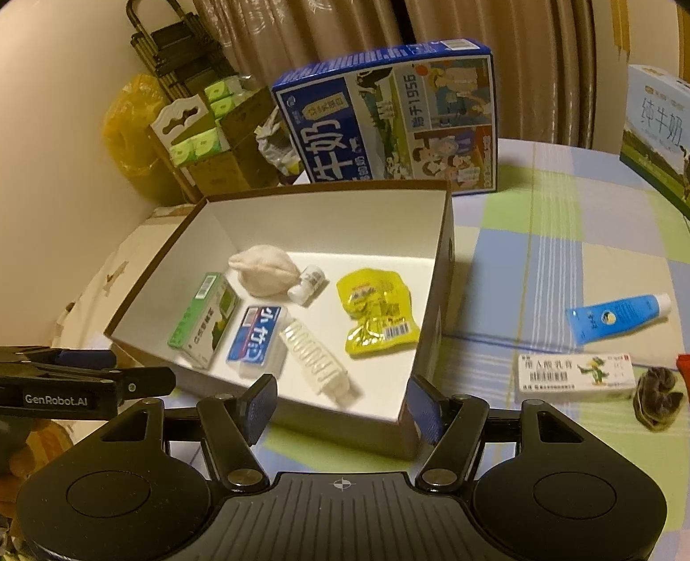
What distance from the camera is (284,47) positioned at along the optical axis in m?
1.406

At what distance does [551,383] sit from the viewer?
0.243 meters

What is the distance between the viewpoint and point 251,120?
1178mm

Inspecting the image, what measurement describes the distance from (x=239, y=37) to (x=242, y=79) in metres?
0.540

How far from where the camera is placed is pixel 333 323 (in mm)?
385

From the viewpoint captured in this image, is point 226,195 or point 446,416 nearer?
point 446,416

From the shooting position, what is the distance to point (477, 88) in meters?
0.346

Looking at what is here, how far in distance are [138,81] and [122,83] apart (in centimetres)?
12.7

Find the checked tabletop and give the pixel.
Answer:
(541, 243)

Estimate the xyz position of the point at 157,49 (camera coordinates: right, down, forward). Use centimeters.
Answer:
(-97.6, -124.6, 122.1)

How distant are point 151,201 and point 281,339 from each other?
5.208ft

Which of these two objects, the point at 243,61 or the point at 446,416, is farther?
the point at 243,61

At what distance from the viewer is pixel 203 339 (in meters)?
0.378

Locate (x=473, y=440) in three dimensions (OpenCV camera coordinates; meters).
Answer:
(0.031, 0.037, 0.068)

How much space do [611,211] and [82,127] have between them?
6.135 feet

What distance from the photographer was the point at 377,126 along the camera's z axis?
405 millimetres

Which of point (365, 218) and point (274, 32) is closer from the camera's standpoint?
point (365, 218)

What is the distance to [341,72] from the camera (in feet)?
1.146
